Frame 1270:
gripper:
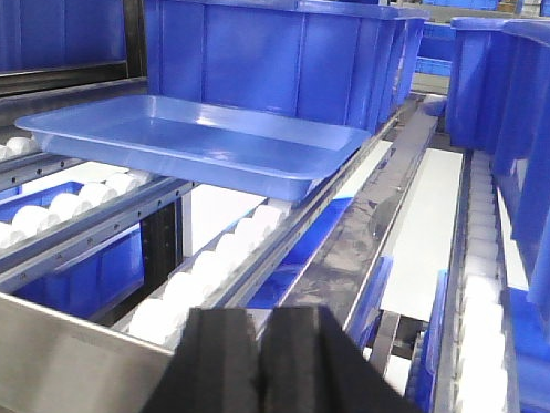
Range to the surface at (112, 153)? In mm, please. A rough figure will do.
The camera is 501 millimetres from the surface at (112, 153).
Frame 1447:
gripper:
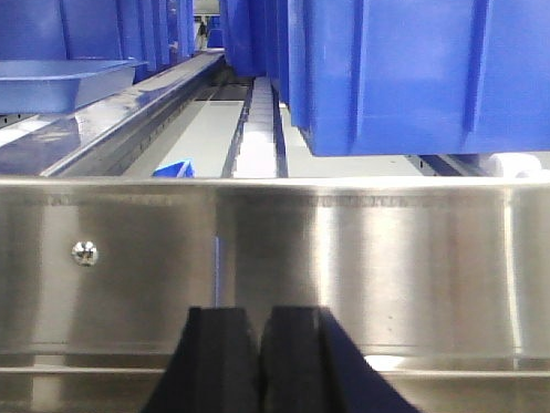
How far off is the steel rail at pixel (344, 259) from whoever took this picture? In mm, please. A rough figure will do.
Looks like 196 millimetres.
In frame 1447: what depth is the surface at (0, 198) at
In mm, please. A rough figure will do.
I'd estimate 190 millimetres.
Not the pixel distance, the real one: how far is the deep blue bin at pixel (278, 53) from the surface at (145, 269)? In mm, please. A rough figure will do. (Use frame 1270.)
It's about 591 millimetres.
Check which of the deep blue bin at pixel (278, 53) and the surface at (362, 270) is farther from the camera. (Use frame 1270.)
The deep blue bin at pixel (278, 53) is farther.
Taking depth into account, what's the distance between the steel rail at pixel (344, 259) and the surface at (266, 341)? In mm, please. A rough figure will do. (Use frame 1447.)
~100 millimetres
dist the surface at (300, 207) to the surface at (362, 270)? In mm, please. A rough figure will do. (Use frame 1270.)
That's roughly 163 millimetres.
